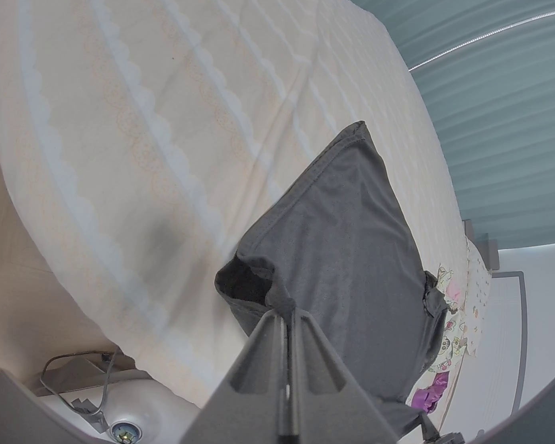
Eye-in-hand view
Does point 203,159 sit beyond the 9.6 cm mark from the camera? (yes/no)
yes
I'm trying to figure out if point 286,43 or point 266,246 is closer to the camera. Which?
point 266,246
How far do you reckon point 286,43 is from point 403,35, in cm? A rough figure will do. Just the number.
143
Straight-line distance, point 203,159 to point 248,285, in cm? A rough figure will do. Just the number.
11
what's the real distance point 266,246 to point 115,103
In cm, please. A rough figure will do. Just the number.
17
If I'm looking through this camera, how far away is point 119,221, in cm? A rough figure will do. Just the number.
12
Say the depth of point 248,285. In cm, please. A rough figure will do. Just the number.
16
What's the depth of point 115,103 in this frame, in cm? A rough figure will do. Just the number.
12
